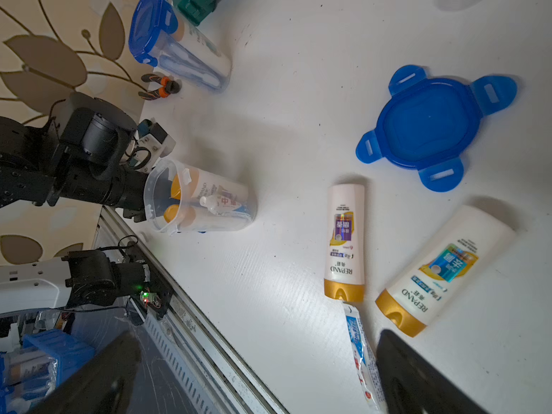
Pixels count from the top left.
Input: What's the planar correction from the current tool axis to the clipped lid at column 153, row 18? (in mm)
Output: Shift 135 mm to the left and 157 mm up.
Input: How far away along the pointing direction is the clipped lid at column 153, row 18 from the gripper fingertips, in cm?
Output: 32.2 cm forward.
